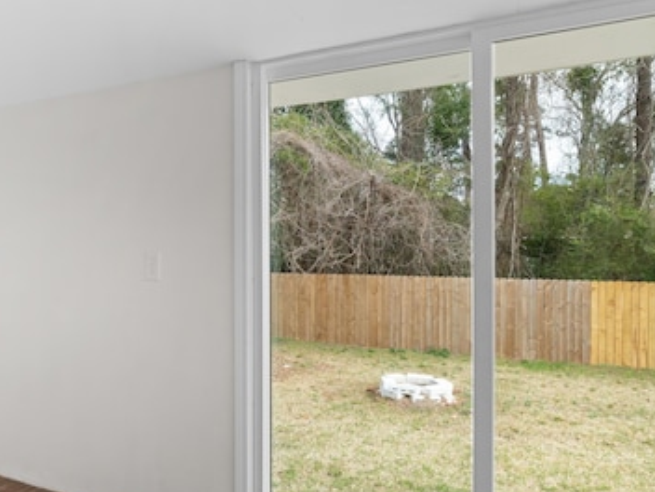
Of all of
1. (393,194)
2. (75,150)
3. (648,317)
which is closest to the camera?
(648,317)

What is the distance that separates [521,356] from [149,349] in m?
1.51

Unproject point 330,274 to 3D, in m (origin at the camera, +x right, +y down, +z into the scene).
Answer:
(0.00, 0.12, 2.13)

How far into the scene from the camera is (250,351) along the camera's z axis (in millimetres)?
2139

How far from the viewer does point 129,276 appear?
7.72ft

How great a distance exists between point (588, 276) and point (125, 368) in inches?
74.7

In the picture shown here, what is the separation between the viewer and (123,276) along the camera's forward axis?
2.36m

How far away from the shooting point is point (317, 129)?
7.19 feet

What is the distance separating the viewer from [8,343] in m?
2.62

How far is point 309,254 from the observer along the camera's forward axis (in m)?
2.17

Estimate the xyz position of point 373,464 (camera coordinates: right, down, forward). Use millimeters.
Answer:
(166, 844, 2070)

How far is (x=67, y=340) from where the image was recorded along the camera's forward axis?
249cm

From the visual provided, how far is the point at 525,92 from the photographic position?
189 centimetres

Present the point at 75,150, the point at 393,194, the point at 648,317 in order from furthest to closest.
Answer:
1. the point at 75,150
2. the point at 393,194
3. the point at 648,317

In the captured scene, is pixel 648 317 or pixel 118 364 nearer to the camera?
pixel 648 317

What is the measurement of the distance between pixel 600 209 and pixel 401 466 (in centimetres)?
114

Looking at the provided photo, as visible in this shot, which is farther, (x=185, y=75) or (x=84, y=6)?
(x=185, y=75)

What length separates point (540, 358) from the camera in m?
1.85

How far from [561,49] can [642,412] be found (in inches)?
46.7

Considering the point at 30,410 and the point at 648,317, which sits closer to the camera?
the point at 648,317

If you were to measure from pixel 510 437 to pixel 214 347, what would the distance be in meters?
1.16

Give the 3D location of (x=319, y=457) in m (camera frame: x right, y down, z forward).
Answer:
(-0.04, 0.85, 2.15)

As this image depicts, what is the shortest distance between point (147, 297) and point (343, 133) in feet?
3.64
